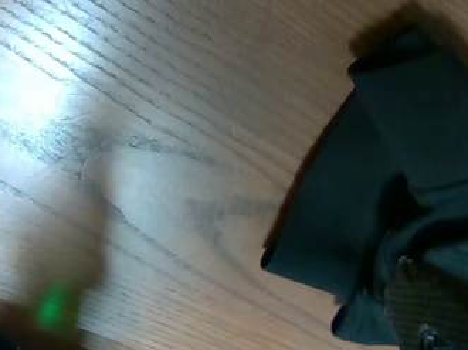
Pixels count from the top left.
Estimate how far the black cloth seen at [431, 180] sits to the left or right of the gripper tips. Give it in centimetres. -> right 11.5 cm
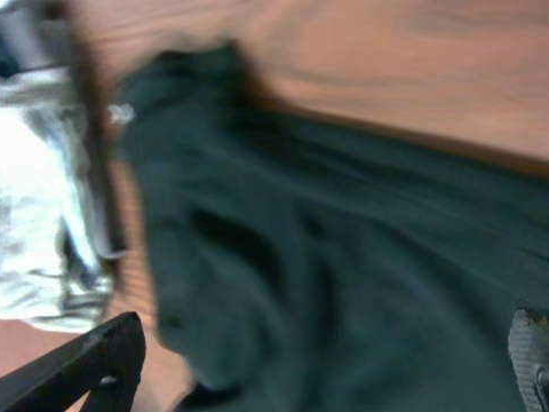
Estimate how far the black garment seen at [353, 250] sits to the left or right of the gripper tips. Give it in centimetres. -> right 1.9 cm
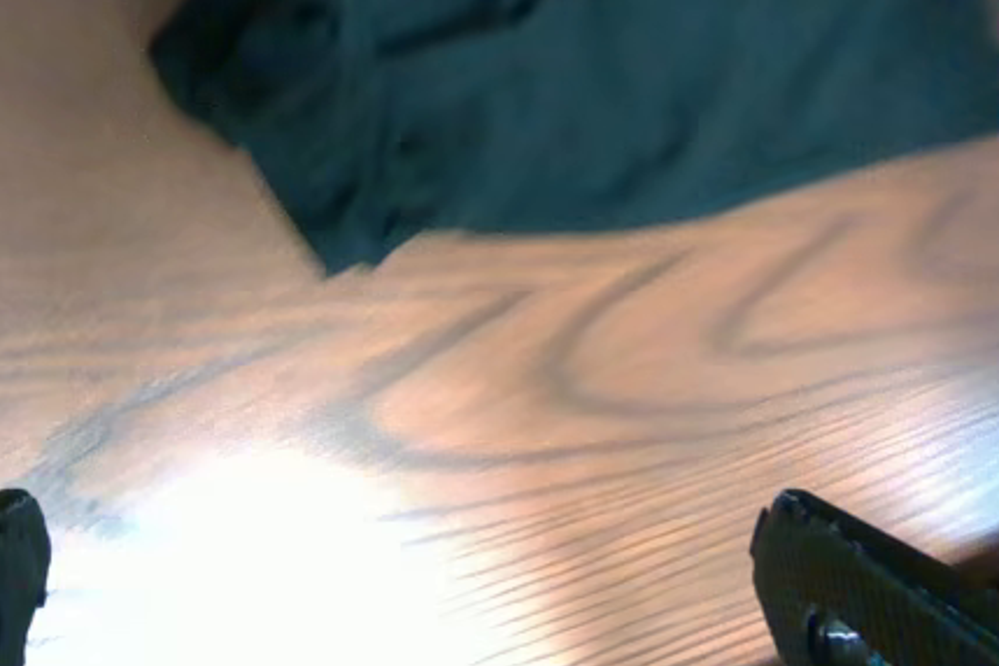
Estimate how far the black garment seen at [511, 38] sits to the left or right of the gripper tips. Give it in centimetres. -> right 4.6 cm
